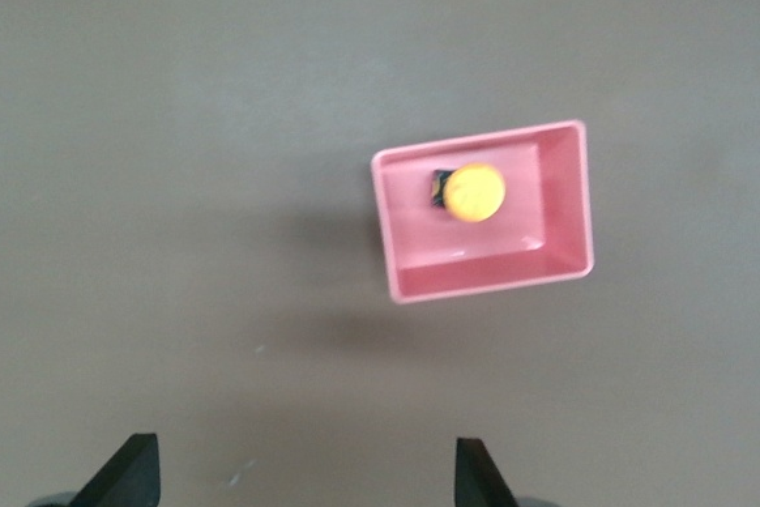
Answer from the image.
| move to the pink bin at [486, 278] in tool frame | right: 120mm, up: 24mm, forward: 224mm |
